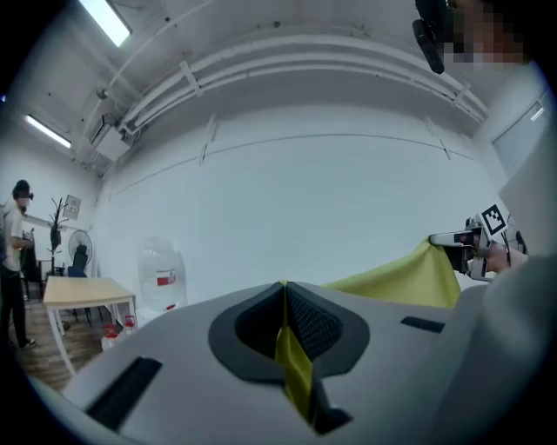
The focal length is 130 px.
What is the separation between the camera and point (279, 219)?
799 mm

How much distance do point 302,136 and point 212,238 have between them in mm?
1008

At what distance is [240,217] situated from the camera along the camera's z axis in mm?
842

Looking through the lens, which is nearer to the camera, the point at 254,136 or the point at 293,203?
the point at 293,203

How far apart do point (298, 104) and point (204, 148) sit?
1000 mm

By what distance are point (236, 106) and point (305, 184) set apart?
1.289m

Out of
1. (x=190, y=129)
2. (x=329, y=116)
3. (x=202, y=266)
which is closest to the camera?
(x=202, y=266)

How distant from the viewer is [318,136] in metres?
0.896

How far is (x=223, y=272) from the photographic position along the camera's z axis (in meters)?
0.779

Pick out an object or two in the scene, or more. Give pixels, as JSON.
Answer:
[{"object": "cloth", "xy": [409, 279]}]

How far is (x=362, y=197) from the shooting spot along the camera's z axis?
0.747 metres

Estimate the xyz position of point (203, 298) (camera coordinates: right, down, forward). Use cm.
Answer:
(-52.8, 53.8, 75.5)

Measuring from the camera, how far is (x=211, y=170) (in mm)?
974

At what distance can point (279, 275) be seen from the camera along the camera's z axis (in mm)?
724

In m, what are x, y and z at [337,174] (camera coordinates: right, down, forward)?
(0.382, -0.312, 0.806)

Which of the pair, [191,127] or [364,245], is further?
[191,127]

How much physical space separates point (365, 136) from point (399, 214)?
26.37 inches

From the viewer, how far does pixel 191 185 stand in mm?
978
